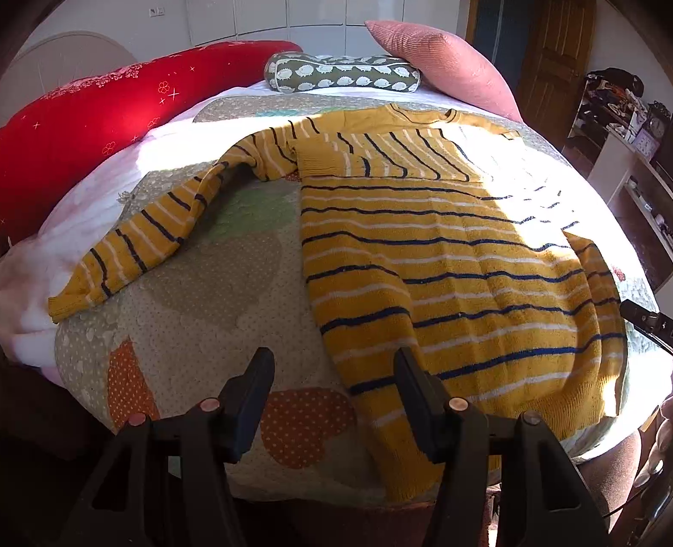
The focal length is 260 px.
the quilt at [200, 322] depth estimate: 0.168m
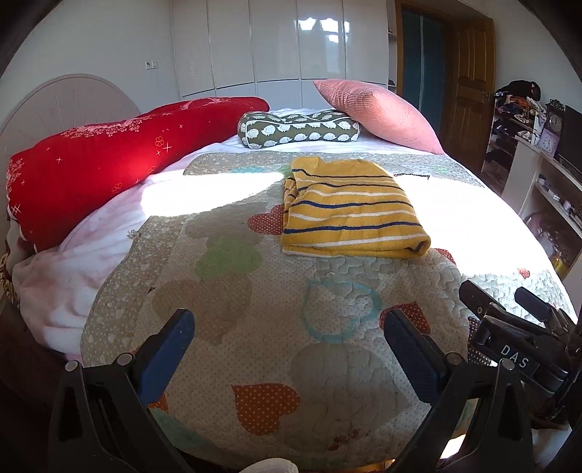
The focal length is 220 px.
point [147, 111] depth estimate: 1.384m
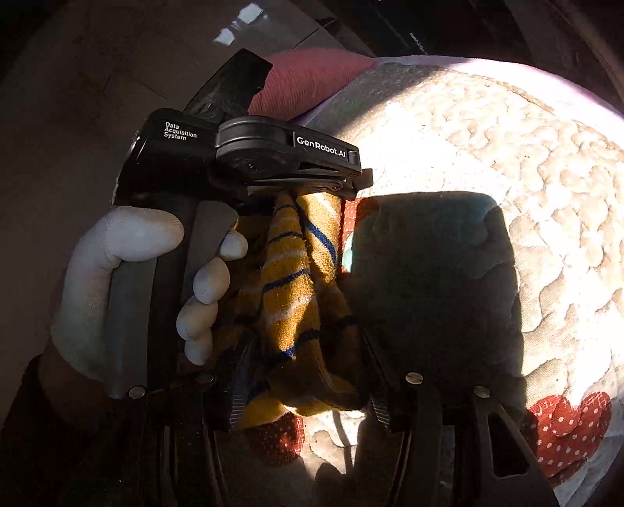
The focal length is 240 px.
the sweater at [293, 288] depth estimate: 0.118m
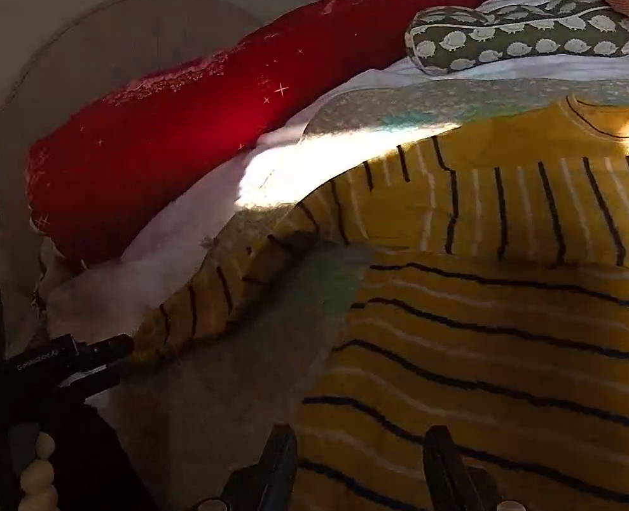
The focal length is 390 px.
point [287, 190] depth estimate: 0.518m
